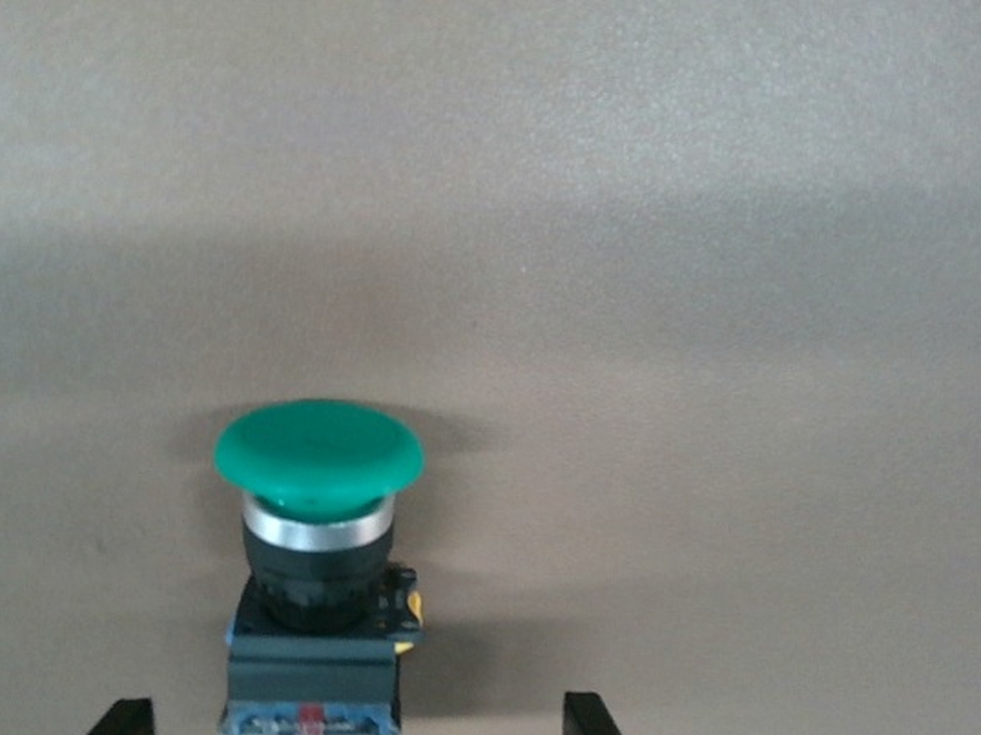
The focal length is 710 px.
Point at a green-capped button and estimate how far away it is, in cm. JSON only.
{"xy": [318, 460], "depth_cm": 13.0}
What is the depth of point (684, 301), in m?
0.145
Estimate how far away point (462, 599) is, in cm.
16.7
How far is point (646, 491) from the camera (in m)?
0.158
